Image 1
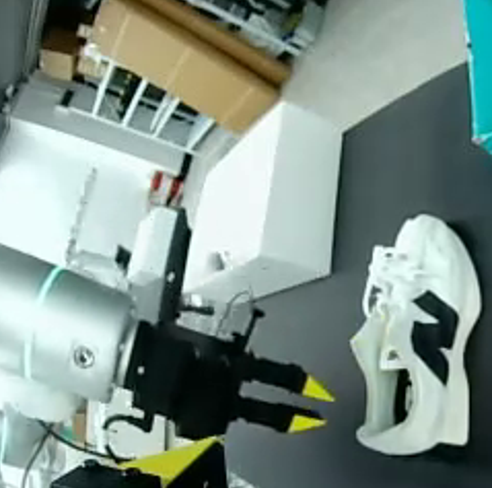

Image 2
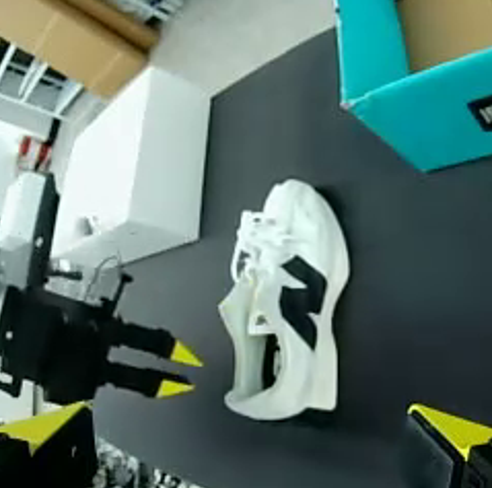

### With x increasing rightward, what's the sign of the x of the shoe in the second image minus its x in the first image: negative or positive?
negative

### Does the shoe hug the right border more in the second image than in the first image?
no

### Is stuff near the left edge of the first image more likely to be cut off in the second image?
yes

